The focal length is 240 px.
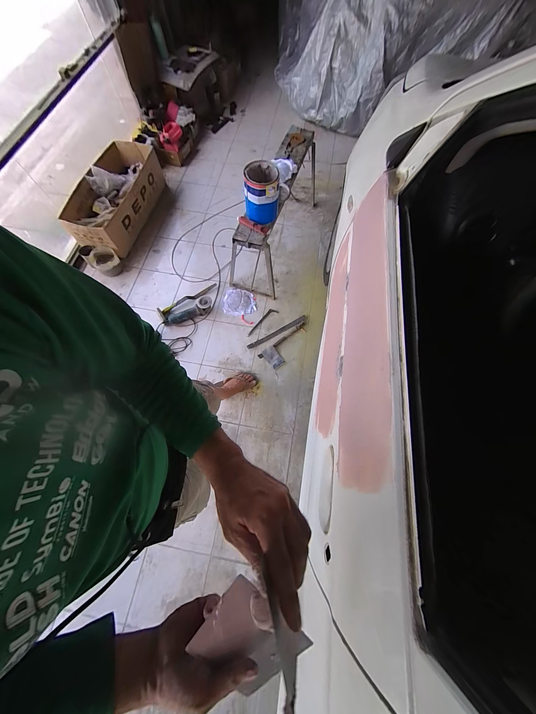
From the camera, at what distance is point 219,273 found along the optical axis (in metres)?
1.75

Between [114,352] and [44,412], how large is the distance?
94mm

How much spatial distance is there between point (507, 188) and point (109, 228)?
83.91 inches

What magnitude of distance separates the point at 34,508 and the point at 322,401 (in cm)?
104.5

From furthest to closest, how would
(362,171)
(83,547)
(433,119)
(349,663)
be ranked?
(362,171), (349,663), (433,119), (83,547)

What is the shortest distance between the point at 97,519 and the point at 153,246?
2.04 m

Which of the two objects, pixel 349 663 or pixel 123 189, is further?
pixel 123 189

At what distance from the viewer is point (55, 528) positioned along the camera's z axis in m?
0.21

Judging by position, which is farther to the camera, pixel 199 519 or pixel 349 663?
pixel 199 519

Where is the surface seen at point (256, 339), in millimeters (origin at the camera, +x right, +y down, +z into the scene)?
(-74, -115, 1566)

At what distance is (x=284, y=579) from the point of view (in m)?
0.24

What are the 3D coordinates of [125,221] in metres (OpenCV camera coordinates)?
(-1.041, -0.989, 1.765)

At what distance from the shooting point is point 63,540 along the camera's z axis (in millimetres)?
225

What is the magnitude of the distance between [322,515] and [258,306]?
133.1cm

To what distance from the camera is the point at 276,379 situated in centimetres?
146.7

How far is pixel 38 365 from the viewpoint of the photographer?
17.9 centimetres

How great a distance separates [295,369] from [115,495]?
125.7 cm

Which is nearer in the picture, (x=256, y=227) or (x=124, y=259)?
(x=256, y=227)

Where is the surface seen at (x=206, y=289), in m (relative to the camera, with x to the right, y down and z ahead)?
(-0.441, -0.486, 1.728)

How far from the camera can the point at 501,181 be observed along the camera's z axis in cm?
53.4

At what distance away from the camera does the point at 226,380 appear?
4.692ft

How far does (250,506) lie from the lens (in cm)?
26.1

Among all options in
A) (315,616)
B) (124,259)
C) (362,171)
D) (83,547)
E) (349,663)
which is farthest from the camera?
(124,259)
